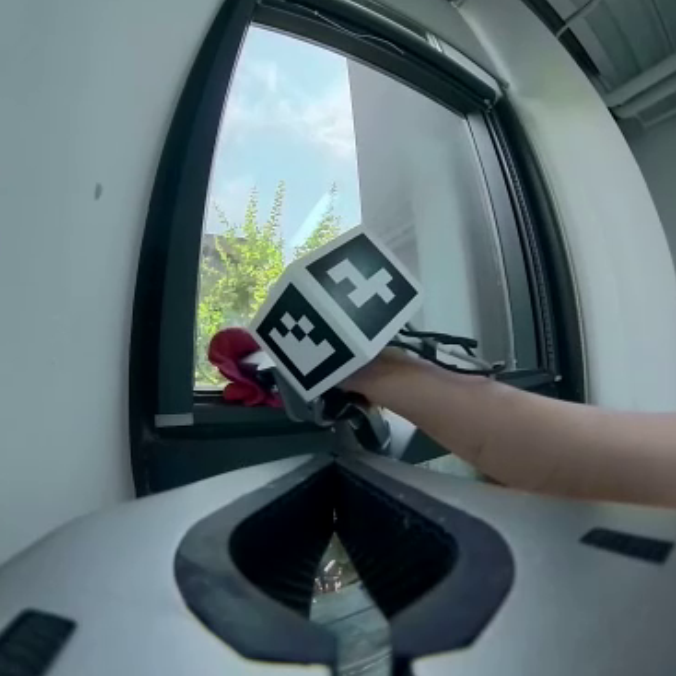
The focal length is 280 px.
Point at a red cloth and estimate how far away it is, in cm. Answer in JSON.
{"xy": [233, 345], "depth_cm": 26.7}
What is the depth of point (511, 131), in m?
0.592
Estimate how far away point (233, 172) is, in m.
0.377
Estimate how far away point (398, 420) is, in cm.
22.2
